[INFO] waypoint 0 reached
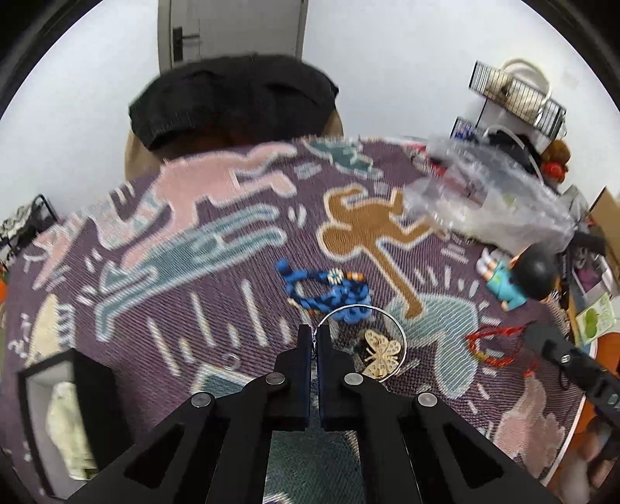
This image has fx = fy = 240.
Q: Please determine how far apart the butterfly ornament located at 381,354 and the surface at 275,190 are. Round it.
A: 0.23m
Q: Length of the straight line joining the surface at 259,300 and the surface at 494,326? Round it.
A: 0.25m
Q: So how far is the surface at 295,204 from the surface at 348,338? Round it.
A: 0.17m
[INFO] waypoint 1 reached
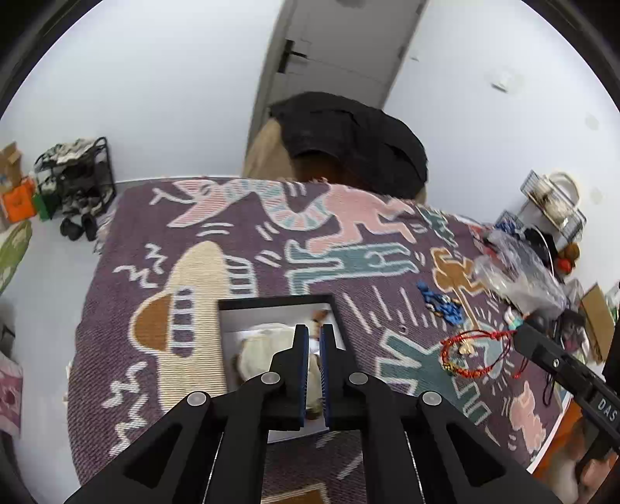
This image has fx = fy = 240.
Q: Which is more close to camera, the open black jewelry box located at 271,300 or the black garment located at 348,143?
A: the open black jewelry box
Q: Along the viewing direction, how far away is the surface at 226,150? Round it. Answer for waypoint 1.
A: 1.41m
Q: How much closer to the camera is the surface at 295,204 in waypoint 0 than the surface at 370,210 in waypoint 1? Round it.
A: 0.16m
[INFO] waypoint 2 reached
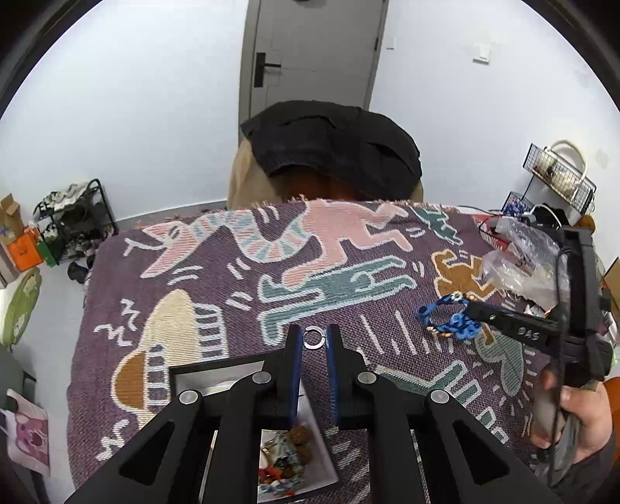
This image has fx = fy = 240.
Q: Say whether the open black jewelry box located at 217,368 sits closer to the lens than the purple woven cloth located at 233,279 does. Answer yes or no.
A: yes
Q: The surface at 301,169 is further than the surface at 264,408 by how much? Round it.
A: 0.47m
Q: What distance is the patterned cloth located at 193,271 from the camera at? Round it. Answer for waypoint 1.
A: 0.25m
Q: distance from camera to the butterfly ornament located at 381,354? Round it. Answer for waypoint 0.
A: 0.17m
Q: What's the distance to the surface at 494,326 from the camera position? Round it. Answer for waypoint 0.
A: 0.20m
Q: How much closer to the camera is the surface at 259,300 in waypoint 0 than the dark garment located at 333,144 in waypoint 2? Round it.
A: 0.32m
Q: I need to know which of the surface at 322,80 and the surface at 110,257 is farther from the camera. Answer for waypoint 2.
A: the surface at 322,80
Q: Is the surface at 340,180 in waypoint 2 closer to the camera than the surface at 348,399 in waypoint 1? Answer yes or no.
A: no
